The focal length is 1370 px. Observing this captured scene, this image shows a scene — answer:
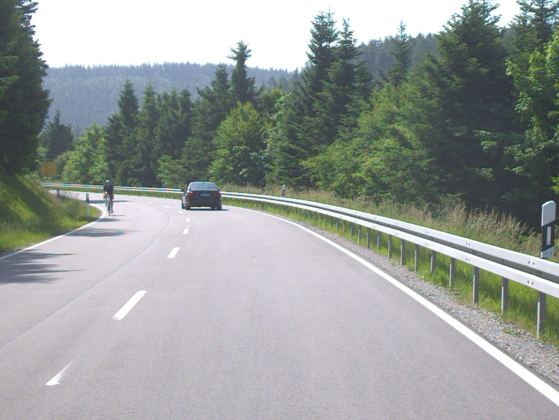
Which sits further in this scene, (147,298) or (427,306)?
(147,298)

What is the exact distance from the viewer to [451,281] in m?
20.1

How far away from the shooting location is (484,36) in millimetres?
51311

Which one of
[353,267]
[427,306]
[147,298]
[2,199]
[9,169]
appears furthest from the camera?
[9,169]

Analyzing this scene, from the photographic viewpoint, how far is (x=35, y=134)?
60530 millimetres

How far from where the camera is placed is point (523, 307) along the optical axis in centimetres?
1592

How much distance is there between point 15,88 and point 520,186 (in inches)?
753

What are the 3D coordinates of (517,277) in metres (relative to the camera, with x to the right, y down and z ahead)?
(2.58, 0.73, 14.82)

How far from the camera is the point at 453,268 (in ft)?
69.8

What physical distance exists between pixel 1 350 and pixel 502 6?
46.6 meters

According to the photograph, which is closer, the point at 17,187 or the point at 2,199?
the point at 2,199

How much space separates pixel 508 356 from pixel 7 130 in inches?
1992

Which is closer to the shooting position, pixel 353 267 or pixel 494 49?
pixel 353 267

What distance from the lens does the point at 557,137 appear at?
156 ft

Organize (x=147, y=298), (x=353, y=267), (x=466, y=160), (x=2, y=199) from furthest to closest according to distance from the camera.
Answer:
(x=466, y=160), (x=2, y=199), (x=353, y=267), (x=147, y=298)

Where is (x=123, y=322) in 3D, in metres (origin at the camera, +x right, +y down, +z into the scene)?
(-1.68, 1.20, 14.81)

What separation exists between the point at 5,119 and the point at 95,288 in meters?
31.6

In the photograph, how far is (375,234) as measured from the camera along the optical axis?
33502mm

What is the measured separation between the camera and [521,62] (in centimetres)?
4921

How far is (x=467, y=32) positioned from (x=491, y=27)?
935 mm

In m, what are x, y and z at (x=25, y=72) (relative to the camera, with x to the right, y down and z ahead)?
(-11.06, -5.94, 59.85)

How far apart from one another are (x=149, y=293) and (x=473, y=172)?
33.1m

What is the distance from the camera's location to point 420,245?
26.4 metres
